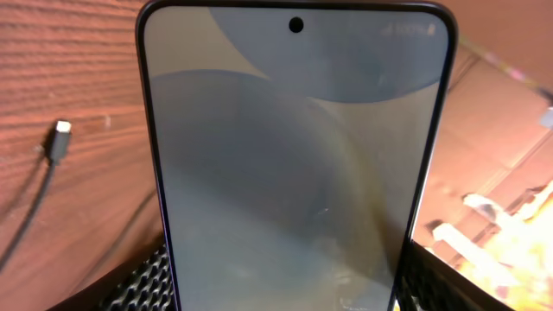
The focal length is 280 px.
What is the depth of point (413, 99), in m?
0.073
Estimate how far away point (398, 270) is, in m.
0.090
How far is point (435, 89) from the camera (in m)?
0.071
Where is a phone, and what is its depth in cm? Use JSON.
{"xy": [296, 86], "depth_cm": 7.3}
